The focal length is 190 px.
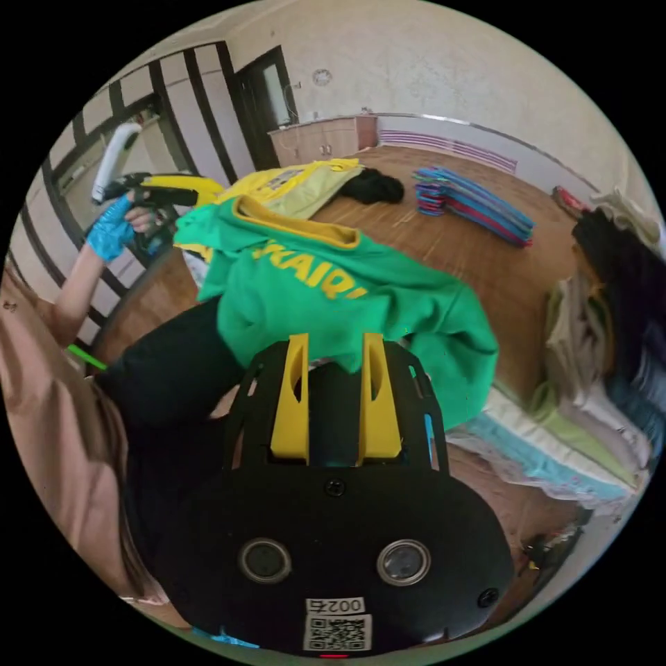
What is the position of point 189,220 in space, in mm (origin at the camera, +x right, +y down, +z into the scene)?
(-548, -426, 523)

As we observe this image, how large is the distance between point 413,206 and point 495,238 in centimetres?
25.0

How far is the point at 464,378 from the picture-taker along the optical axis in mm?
189

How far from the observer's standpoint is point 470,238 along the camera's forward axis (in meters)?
0.370

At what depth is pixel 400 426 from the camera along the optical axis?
0.216 ft

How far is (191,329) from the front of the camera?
10.38 inches

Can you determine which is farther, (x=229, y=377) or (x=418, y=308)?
(x=229, y=377)

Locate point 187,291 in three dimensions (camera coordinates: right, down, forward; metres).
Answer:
(-1.316, -0.396, 1.400)

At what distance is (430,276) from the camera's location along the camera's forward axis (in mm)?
261

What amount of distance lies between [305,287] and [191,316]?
0.210 m

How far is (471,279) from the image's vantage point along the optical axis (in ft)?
0.984

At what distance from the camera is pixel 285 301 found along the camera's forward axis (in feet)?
0.827

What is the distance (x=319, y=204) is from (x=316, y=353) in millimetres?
476

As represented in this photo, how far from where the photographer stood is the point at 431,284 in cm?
24.9

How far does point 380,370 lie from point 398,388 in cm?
1.2

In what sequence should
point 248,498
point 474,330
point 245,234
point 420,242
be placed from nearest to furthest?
point 248,498, point 474,330, point 245,234, point 420,242

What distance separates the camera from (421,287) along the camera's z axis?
0.252 metres

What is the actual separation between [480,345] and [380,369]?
6.20 inches

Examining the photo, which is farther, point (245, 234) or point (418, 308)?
point (245, 234)

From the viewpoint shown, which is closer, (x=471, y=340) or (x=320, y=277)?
(x=471, y=340)

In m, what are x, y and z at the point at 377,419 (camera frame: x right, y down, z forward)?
(0.016, 0.031, 0.069)

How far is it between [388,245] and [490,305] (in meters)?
0.231

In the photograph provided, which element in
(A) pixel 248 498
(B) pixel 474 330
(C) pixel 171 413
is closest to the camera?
(A) pixel 248 498
